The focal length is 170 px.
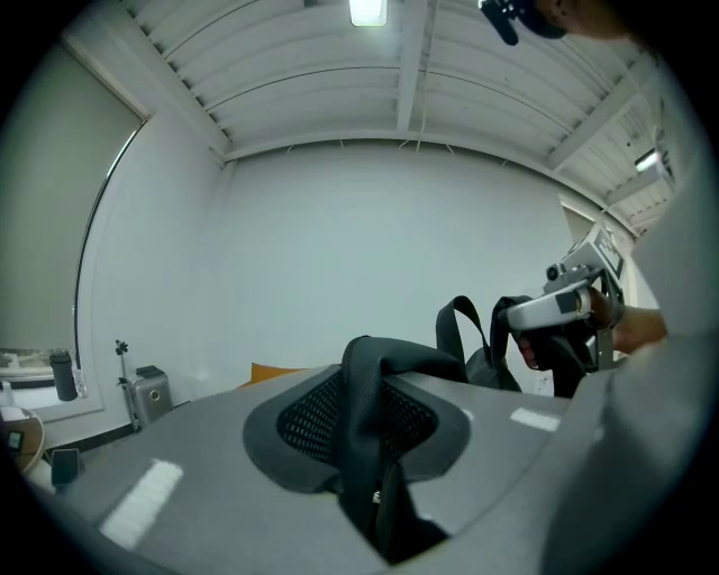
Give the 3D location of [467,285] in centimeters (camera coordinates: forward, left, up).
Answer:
(119.6, -85.5, -0.1)

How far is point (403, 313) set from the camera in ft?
3.955

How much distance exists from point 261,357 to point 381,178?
1.886 metres

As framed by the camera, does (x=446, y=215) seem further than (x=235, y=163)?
No

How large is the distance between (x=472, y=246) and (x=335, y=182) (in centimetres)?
132.8

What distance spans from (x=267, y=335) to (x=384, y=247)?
117.4 centimetres

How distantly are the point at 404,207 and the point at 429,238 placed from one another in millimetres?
341

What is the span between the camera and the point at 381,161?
1.415 m

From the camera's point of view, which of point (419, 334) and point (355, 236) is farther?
point (355, 236)

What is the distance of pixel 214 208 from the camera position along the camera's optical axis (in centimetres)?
144.1

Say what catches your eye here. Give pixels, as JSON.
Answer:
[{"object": "strap", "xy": [365, 382]}]

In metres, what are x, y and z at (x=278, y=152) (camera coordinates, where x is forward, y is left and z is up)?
(1.548, 0.929, 1.543)

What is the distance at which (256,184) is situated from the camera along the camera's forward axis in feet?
4.913

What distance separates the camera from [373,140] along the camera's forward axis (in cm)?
146.6

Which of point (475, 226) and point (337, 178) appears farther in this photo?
point (337, 178)

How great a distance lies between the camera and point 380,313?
121.9 centimetres

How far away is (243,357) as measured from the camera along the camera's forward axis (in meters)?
1.245

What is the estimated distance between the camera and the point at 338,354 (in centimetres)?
119.7
